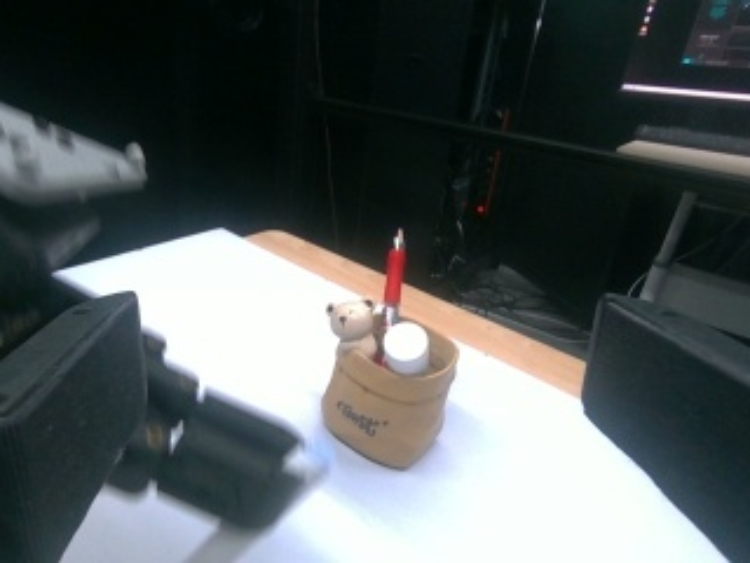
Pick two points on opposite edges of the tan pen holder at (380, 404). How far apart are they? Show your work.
Actual size ≈ 7.2 cm
Opposite edges: (333, 369), (441, 409)
Size in the image = √((441 - 333)² + (409 - 369)²) = 115 px
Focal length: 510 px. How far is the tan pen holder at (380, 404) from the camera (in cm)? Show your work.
Distance from the camera = focal length × actual size / size in the image = 510 × 7.2 / 115 = 31.9 cm
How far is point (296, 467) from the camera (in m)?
0.158
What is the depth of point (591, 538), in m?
0.297
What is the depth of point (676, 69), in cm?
131.1
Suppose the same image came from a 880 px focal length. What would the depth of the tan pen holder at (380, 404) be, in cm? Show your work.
Distance from the camera = focal length × actual size / size in the image = 880 × 7.2 / 115 = 55.1 cm
